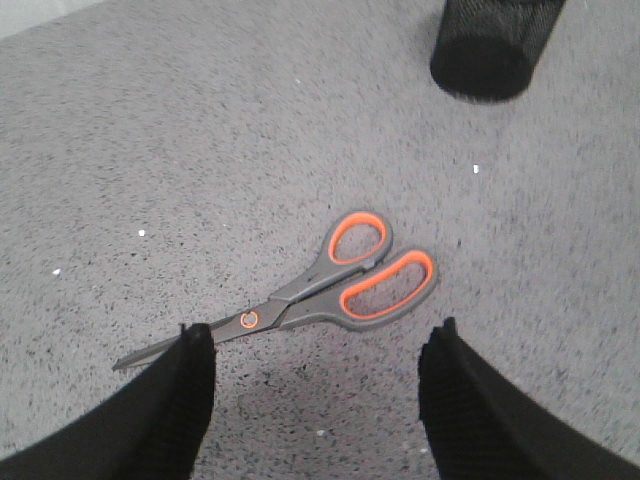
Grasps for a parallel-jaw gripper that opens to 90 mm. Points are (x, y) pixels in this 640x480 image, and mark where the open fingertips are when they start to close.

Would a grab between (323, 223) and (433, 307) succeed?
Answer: Yes

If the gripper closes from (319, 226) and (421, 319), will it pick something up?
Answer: Yes

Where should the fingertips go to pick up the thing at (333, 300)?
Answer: [[305, 246], [416, 330]]

